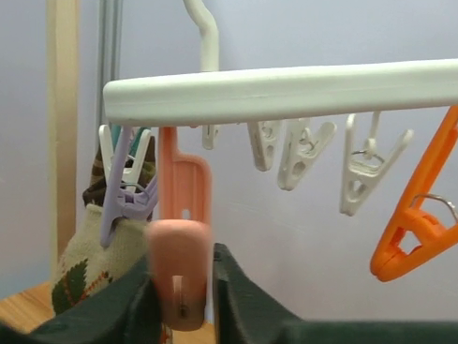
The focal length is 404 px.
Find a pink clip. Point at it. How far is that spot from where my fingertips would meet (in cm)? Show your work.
Where the fingertips would meet: at (189, 254), depth ≈ 14.9 cm
Pink clip: at (179, 250), depth ≈ 10.6 cm
Forward = object depth - fingertip depth = 10.6 - 14.9 = -4.3 cm
Right of the fingertips ≈ -0.1 cm
Down from the fingertips ≈ -0.7 cm
Total distance = sqrt(forward^2 + right^2 + down^2) = sqrt((-4.3)^2 + (-0.1)^2 + (-0.7)^2) = 4.4 cm
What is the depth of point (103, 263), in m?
0.201
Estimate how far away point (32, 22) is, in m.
0.664
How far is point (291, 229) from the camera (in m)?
0.633
